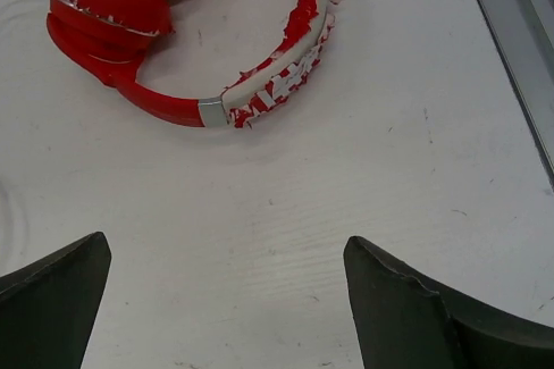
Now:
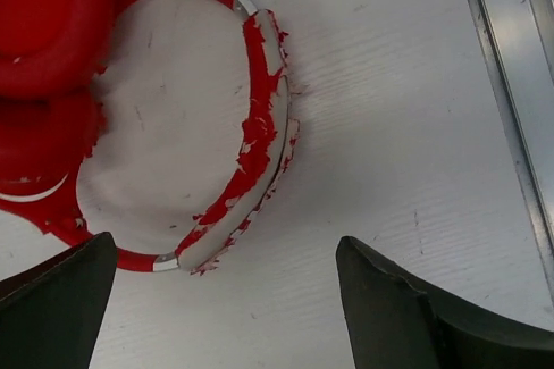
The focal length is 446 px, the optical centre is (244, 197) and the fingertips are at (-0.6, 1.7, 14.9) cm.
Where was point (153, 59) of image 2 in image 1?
out of view
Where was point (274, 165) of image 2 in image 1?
[314, 36]
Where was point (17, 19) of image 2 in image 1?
out of view
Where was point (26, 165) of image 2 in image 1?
[116, 6]
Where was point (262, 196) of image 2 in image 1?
[301, 56]
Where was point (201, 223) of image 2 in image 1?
[247, 73]
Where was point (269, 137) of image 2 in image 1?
[312, 15]
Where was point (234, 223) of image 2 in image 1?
[277, 69]
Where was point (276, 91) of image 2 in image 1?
out of view
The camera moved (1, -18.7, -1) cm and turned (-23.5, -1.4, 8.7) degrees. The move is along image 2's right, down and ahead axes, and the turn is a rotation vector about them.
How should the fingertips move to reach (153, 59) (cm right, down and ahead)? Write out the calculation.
In image 1: out of view, so can't triangulate
Depth by eye ≈ 25.9 cm
Right of the camera = (x − centre x) × depth / focal length = (153 − 244) × 25.9 / 446 = -5.3 cm
Down from the camera = (y − centre y) × depth / focal length = (59 − 197) × 25.9 / 446 = -8.0 cm
From the fingertips = (right, down, depth) − fingertips = (-5.3, -8.0, 25.9) − (-0.6, 1.7, 14.9) = (-4.7, -9.7, 11.0) cm
Would the fingertips close on that exact spot? no
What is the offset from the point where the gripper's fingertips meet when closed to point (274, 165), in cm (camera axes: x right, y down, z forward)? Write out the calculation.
In image 1: (314, 36)
Lens distortion: small
Corrected for the turn = (314, 36) rotated by (23.5, 1.4, -8.7) degrees = (298, -239)
Shift in y = -239 − 165 = -404 px
Pixels from centre = -239 − 197 = -436 px
Depth = (focal length × move down − pixels from centre × move ahead) / shift = (446 × (-18.7) − (-436) × (-1)) / (-404) = (-8340.2 − 436) / (-404) = -8776.2 / (-404) = 21.7 cm
Right of the camera = (x − centre x) × depth / focal length = (274 − 244) × 21.7 / 446 = 1.5 cm
Down from the camera = (y − centre y) × depth / focal length = (165 − 197) × 21.7 / 446 = -1.6 cm
From the fingertips = (right, down, depth) − fingertips = (1.5, -1.6, 21.7) − (-0.6, 1.7, 14.9) = (2.1, -3.3, 6.8) cm
Would the fingertips close on that exact spot? no
